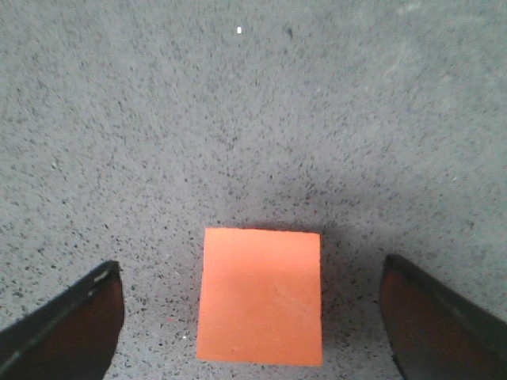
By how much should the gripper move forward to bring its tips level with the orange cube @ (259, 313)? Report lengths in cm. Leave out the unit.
5.4

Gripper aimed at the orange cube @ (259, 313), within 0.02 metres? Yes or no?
no

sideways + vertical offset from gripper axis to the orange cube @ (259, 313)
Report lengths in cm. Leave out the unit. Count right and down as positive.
(0.1, 5.3)

